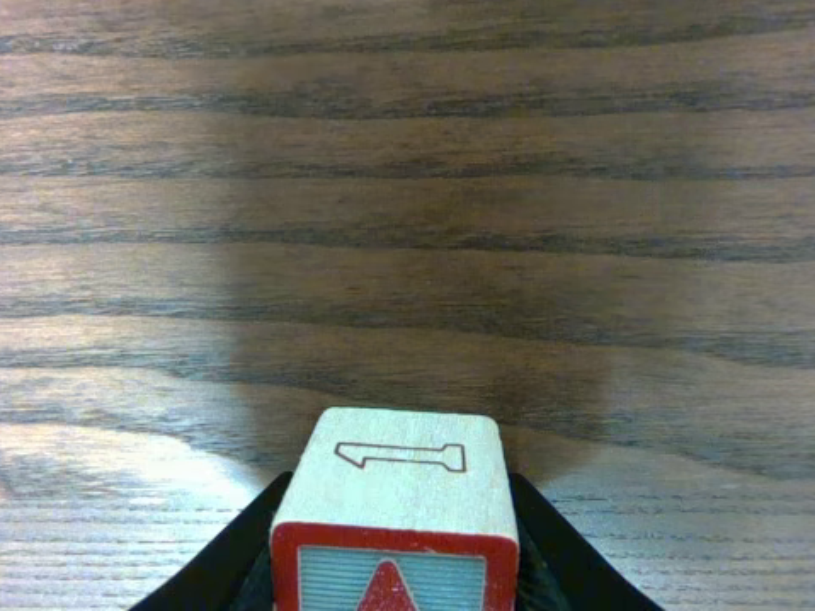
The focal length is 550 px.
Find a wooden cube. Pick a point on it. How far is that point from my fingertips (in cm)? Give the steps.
Where the fingertips would meet: pixel (392, 501), depth ≈ 9.5 cm
Wooden cube: pixel (395, 526), depth ≈ 6.7 cm
Forward = object depth - fingertip depth = 6.7 - 9.5 = -2.8 cm
Right of the fingertips ≈ 0.1 cm
Down from the fingertips ≈ -0.7 cm
Straight-line distance = sqrt(forward^2 + right^2 + down^2) = sqrt((-2.8)^2 + 0.1^2 + (-0.7)^2) = 2.9 cm
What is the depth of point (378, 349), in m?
0.091
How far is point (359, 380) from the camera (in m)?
0.093
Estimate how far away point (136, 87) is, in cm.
8.3
